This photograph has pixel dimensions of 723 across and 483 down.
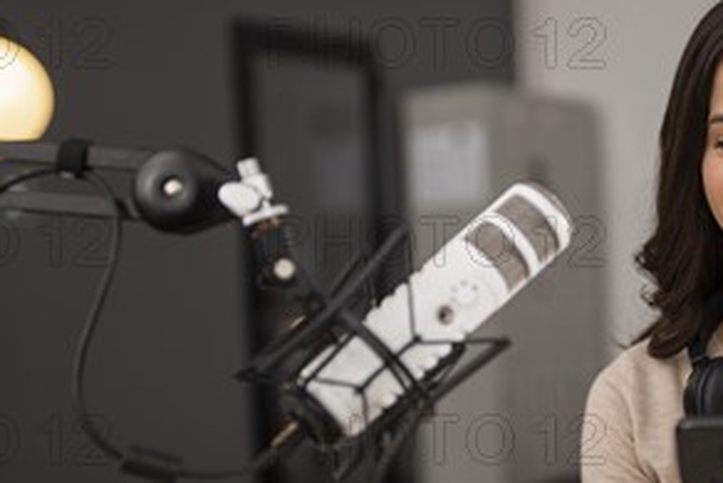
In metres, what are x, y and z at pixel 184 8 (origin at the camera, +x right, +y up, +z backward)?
(-0.58, 0.77, -4.65)

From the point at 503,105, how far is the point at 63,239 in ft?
7.04

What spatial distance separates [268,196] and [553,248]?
0.68 feet

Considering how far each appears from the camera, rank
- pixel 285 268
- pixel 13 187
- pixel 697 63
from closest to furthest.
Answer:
pixel 285 268, pixel 13 187, pixel 697 63

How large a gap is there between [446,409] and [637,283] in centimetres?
375

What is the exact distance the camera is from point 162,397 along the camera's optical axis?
4495 millimetres

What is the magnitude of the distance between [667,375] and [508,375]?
167 inches

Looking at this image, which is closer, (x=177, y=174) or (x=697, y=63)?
(x=177, y=174)

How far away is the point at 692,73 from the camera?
51.8 inches

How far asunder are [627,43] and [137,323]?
2.79m

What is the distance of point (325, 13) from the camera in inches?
209

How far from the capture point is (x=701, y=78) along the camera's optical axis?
1.31m

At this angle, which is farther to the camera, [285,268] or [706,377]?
[706,377]

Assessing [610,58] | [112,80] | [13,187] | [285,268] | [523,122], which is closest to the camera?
[285,268]

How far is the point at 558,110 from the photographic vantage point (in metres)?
5.92

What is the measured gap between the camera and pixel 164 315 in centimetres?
450

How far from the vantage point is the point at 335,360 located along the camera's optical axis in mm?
910

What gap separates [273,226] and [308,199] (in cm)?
436

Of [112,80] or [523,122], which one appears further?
[523,122]

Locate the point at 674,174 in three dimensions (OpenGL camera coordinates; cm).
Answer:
(32, 7, -137)

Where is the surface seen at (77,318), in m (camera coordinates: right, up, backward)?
(-0.84, -0.23, -4.16)

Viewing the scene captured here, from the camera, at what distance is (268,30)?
5.00 m

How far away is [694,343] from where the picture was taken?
1.36 meters
